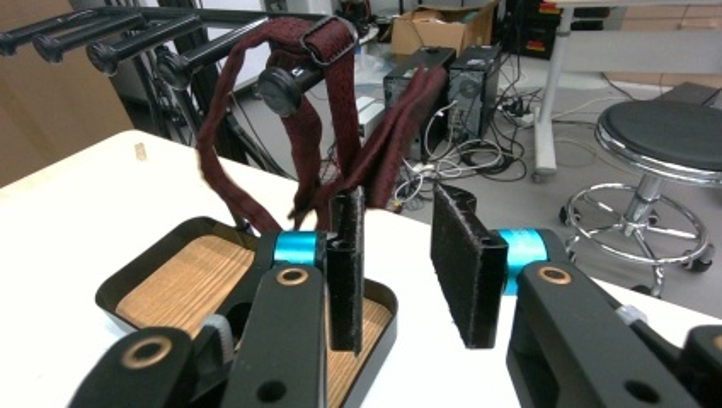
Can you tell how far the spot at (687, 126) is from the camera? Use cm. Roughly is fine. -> 80
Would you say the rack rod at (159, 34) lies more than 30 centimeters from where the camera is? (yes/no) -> No
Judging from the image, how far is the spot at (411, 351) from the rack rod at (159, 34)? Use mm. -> 215
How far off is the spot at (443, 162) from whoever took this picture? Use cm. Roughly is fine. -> 152
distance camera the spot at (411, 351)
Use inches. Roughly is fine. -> 9
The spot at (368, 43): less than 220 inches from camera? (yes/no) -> Yes
